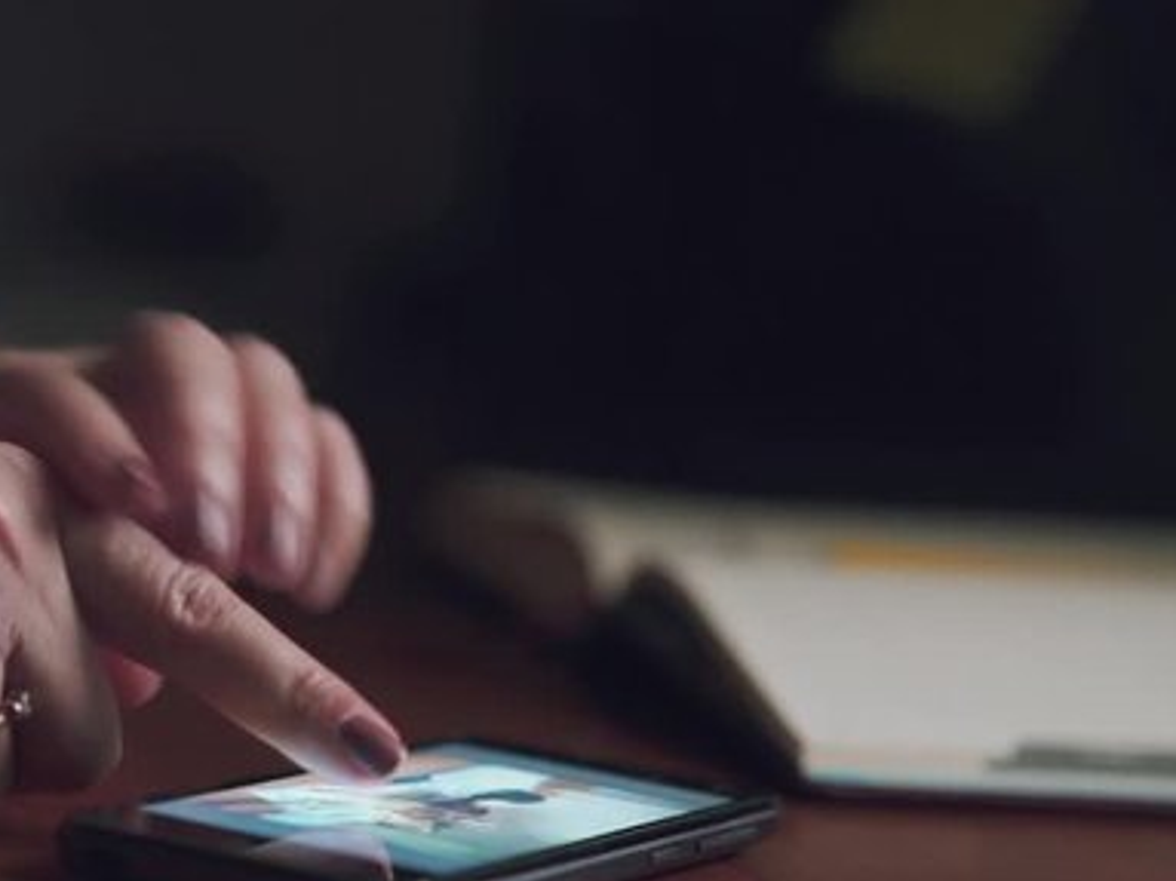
In camera coordinates, the smartphone located at [416, 839] has a depth of 0.801 m.
Pixel [710, 716] appears at a camera distance of 1.004 m.
From the lens, pixel [471, 581] is about 1.200 m away.
